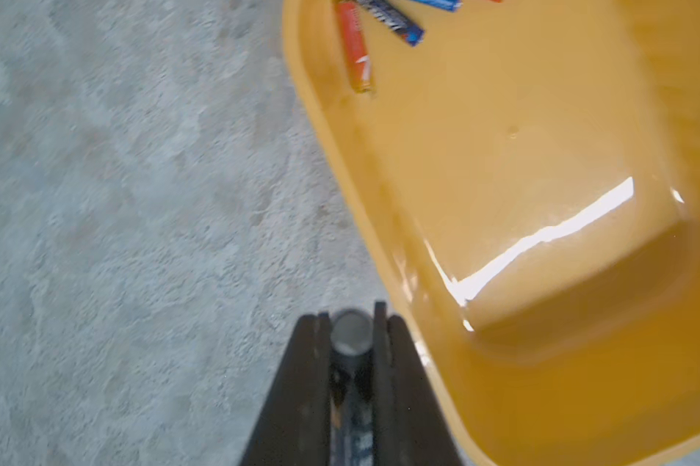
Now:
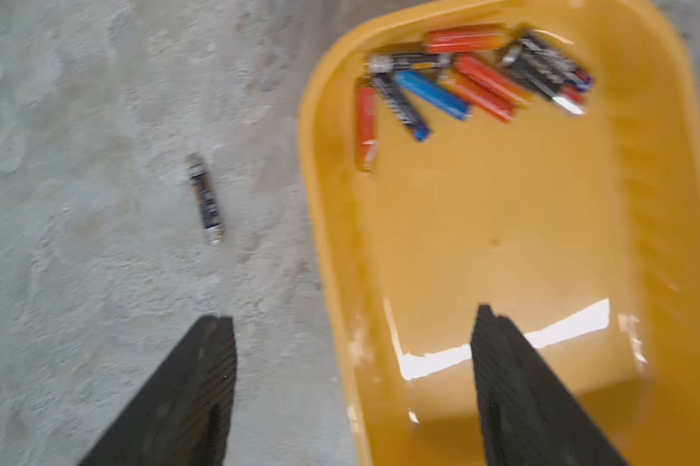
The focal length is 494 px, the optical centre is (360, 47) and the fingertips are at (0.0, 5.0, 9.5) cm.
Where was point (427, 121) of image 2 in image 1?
[417, 21]
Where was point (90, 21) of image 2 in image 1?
[26, 12]
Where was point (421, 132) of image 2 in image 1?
[413, 34]
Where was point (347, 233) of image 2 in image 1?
[362, 160]
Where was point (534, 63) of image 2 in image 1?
out of view
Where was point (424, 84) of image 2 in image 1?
out of view
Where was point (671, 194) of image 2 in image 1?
[688, 24]
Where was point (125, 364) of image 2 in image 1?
[159, 363]
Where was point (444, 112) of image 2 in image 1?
[432, 7]
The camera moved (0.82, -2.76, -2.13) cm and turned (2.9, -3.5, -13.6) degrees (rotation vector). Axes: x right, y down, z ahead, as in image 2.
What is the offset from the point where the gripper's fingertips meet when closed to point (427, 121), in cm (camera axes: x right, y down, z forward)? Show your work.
Same point in image 1: (417, 21)
Lens distortion: small, but non-square pixels can throw off triangulation
Estimated depth ≈ 26.4 cm
Right of the camera ≈ 3.6 cm
Down from the camera ≈ 3.7 cm
Offset = (right, down, depth) - fingertips = (3.6, 3.7, 26.4) - (0.0, 5.0, 9.5) = (3.6, -1.3, 16.9) cm
Between the fingers? no
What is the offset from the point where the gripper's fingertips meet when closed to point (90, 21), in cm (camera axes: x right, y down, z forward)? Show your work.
Same point in image 1: (26, 12)
Lens distortion: small
Without the rotation = (26, 12) rotated by (-2.9, 3.5, 13.6) degrees = (84, -33)
Disparity in y = -33 - 21 = -54 px
Pixels from centre = -33 - 47 = -80 px
Depth = (focal length × move down - pixels from centre × move ahead) / disparity = (494 × (-2.76) - (-80) × (-2.13)) / (-54) = (-1363.44 - 170.4) / (-54) = -1533.84 / (-54) = 28.4 cm
Right of the camera = (x - centre x) × depth / focal length = (90 - 360) × 28.4 / 494 = -15.5 cm
Down from the camera = (y - centre y) × depth / focal length = (21 - 47) × 28.4 / 494 = -1.5 cm
Offset = (right, down, depth) - fingertips = (-15.5, -1.5, 28.4) - (0.0, 5.0, 9.5) = (-15.5, -6.5, 18.9) cm
Between the fingers? no
